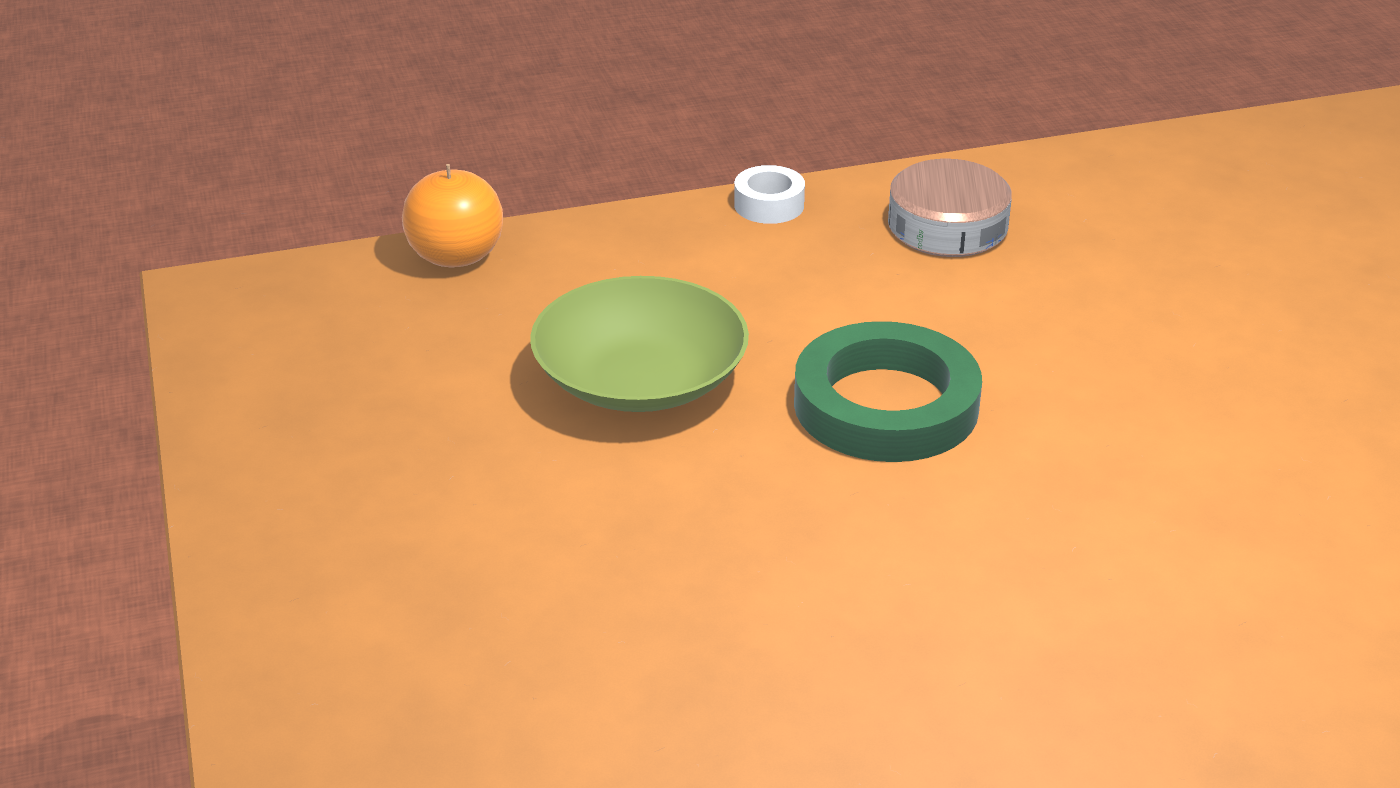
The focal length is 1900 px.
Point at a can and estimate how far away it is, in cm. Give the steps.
Pixel: (949, 207)
Endpoints: (889, 203), (1009, 211)
Size in the image = √((1009 - 889)² + (211 - 203)²) = 120 px
Real size ≈ 8.3 cm
Depth = focal length · real size / size in the image = 1900 · 8.3 / 120 = 131.4 cm
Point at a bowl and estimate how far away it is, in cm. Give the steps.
Pixel: (639, 342)
Endpoints: (531, 344), (747, 344)
Size in the image = 747 - 531 = 216 px
Real size ≈ 13.5 cm
Depth = focal length · real size / size in the image = 1900 · 13.5 / 216 = 118.8 cm
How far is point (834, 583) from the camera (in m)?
1.050
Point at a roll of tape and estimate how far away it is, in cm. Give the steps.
Pixel: (769, 194)
Endpoints: (734, 194), (804, 194)
Size in the image = 804 - 734 = 70 px
Real size ≈ 5.0 cm
Depth = focal length · real size / size in the image = 1900 · 5.0 / 70 = 135.7 cm
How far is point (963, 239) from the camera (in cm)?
130.9
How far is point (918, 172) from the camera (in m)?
1.347
